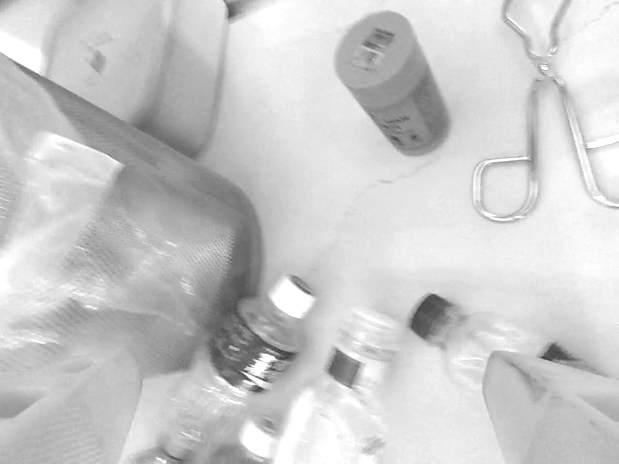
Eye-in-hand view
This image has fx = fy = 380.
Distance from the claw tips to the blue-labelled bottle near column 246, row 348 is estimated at 200 millimetres.
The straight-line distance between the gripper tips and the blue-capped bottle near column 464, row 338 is 160 millimetres.
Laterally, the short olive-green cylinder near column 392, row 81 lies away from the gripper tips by 45 millimetres to the right.
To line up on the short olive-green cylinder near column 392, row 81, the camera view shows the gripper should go up.
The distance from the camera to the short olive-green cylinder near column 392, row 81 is 215 millimetres.
